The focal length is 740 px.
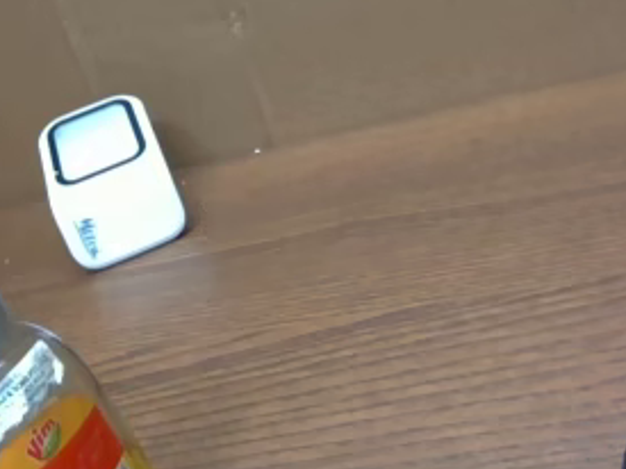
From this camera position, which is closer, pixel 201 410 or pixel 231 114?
pixel 201 410

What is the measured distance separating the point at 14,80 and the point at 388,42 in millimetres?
340

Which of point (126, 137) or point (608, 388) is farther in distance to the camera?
point (126, 137)

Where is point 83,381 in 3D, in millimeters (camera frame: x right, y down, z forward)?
(-77, 49, 248)

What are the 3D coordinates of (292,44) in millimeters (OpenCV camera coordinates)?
(-18, -158, 602)

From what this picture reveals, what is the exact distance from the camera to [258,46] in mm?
606

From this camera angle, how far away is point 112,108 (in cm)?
58.6

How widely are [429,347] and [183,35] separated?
0.362 metres

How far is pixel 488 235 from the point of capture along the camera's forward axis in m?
0.447

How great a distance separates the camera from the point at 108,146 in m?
0.555

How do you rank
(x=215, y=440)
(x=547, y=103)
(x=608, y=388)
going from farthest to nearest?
(x=547, y=103), (x=215, y=440), (x=608, y=388)

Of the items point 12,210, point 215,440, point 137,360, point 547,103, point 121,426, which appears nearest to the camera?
point 121,426

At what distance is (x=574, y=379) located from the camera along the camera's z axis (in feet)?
1.106

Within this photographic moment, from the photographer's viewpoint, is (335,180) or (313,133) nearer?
(335,180)

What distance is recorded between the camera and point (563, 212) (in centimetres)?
44.4

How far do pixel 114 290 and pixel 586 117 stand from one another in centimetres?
35.7

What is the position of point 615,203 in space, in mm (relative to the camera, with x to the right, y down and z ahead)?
(175, -19, 437)

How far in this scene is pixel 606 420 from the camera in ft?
1.032

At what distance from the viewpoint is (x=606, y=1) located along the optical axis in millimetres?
553

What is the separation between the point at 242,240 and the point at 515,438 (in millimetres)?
261

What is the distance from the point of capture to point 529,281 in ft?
1.316

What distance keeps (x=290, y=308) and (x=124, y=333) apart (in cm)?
11.2

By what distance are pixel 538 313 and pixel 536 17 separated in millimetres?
286
